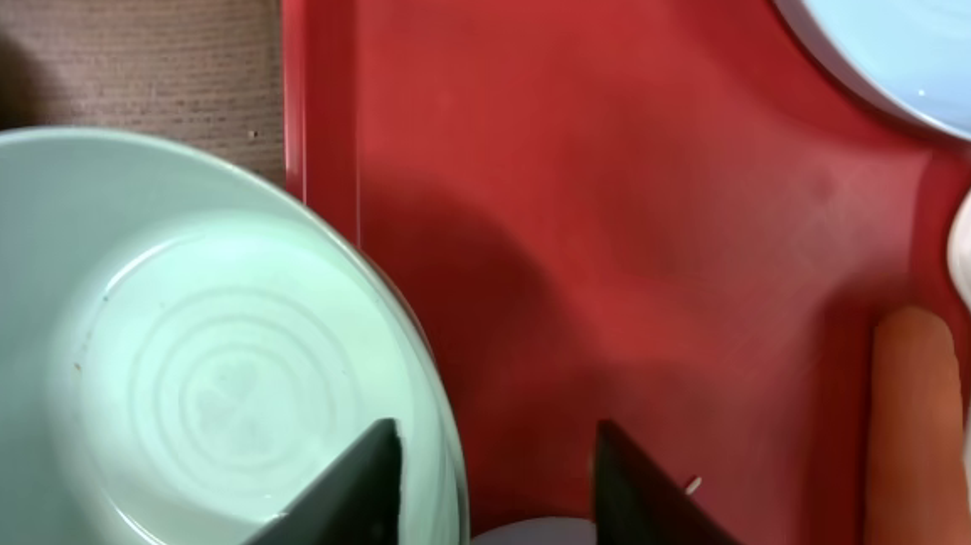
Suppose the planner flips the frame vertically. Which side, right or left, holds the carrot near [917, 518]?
right

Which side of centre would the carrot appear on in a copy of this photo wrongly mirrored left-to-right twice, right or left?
right

